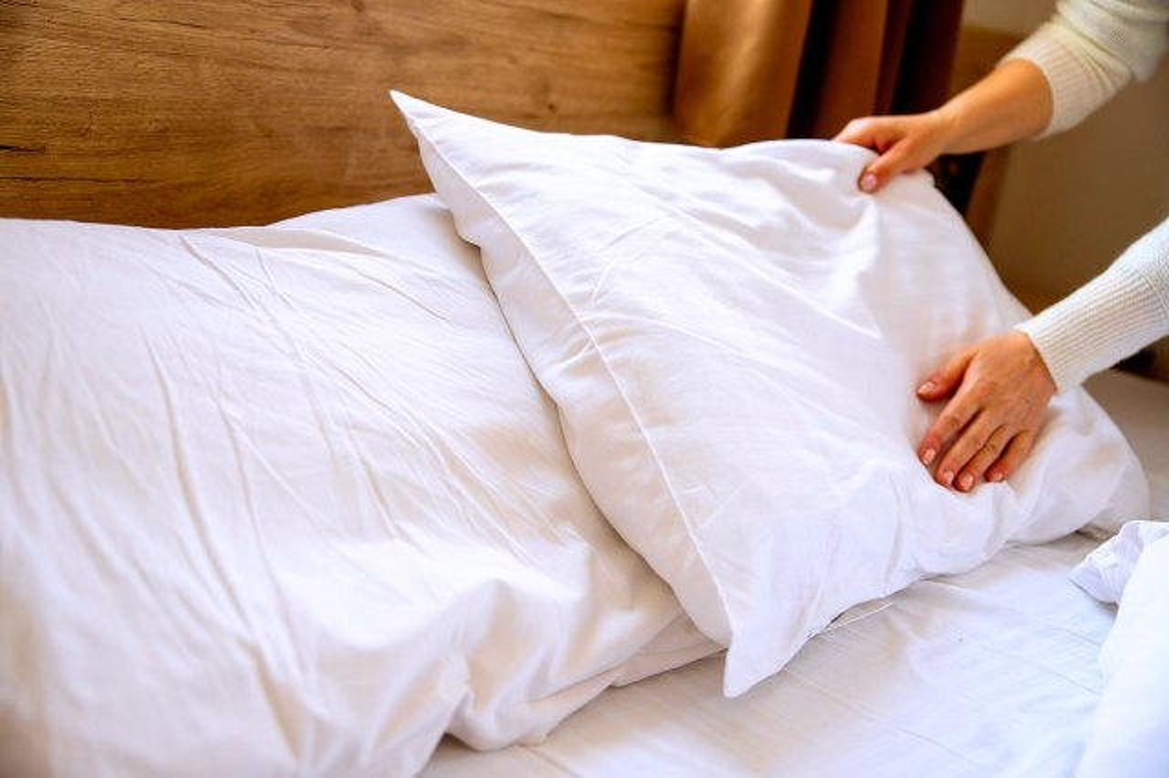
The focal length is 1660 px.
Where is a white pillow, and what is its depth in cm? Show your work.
Position in the image: (757, 364)
Edge pixels: (395, 95), (1047, 539)
Apparent span = sqrt((1047 - 395)^2 + (539 - 95)^2) = 789 px
Real span ≈ 72.0 cm
Depth = focal length * real span / apparent span = 1660 * 72.0 / 789 = 151.5 cm
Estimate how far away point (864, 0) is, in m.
2.167
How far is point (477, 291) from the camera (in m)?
1.560
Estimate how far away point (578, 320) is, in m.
1.475
